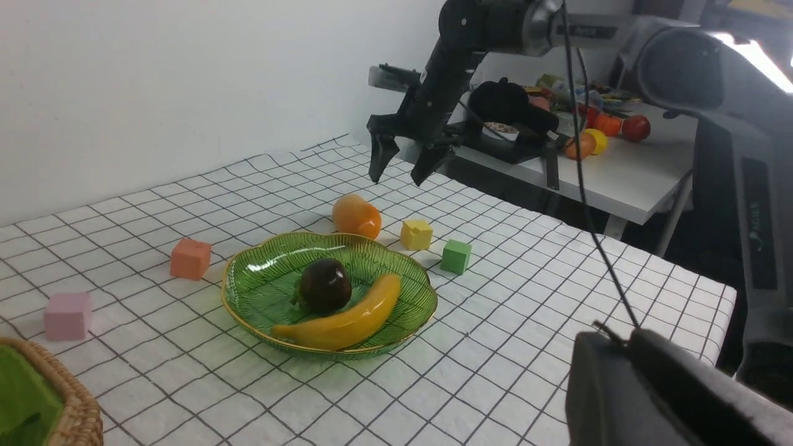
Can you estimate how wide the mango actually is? Probably around 76 millimetres.
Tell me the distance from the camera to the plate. The camera is 708 millimetres from the plate.
